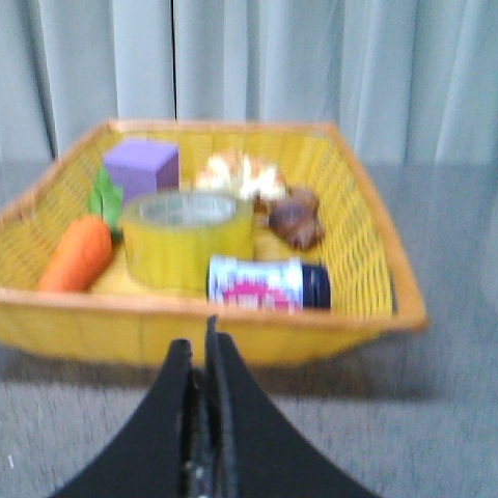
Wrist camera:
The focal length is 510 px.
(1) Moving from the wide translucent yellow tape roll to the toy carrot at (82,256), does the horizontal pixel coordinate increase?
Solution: no
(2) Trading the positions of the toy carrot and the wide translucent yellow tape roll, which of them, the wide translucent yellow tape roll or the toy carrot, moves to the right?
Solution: the toy carrot
